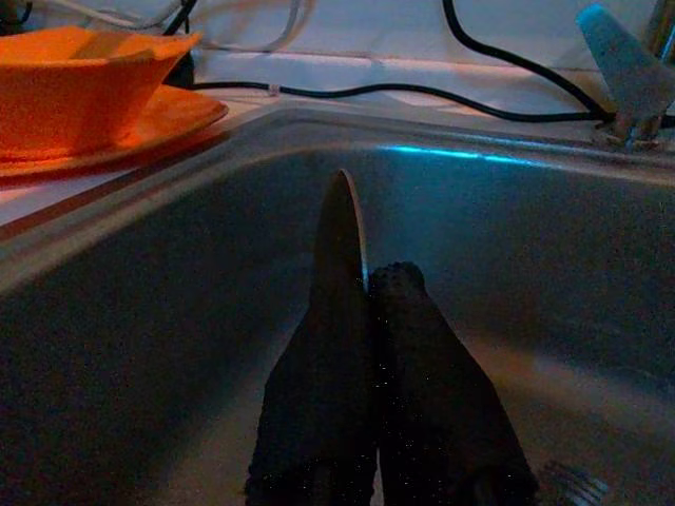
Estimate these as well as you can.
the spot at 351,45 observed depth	37.1cm
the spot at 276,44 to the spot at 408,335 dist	39.7cm
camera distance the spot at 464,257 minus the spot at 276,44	-9.3cm
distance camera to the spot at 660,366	28.1cm
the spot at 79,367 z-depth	18.3cm
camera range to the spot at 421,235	31.2cm
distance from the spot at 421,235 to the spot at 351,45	18.6cm
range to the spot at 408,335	6.9cm
